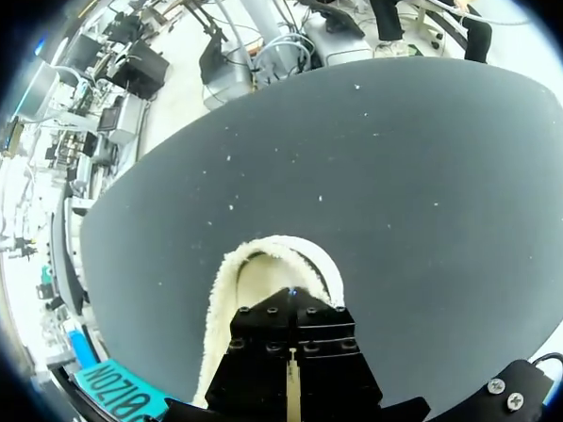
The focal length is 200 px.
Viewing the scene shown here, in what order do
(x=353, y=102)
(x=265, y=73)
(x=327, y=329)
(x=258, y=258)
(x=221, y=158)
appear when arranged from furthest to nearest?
(x=265, y=73) > (x=221, y=158) > (x=353, y=102) > (x=258, y=258) > (x=327, y=329)

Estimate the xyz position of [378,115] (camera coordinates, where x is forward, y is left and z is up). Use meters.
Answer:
(0.130, -0.075, 0.076)

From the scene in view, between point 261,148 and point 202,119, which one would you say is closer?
point 261,148

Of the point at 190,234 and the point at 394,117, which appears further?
the point at 190,234

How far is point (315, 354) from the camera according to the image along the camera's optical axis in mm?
60

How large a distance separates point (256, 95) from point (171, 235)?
0.533ft

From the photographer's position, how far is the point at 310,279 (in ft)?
0.312

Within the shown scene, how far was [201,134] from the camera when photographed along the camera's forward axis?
0.183 meters

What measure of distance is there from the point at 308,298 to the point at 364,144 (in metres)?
0.112

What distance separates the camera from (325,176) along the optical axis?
14.0cm

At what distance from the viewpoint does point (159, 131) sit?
129.3 cm

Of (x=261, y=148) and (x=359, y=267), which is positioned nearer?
(x=359, y=267)

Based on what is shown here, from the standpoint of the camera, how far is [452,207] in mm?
107

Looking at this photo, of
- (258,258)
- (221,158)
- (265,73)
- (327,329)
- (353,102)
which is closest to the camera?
(327,329)

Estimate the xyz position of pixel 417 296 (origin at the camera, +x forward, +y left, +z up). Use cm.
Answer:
(11.1, -9.8, -6.2)

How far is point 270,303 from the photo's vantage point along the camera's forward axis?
0.089 m

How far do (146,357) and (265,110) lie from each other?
395mm

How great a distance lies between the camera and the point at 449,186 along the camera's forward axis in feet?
0.358

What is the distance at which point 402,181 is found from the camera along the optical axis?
4.82 inches

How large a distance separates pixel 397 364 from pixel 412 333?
32 millimetres

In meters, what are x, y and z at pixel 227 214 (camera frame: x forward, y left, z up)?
(0.163, 0.045, -0.003)

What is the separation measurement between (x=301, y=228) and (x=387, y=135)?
0.318ft

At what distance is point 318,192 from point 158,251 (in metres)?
0.182
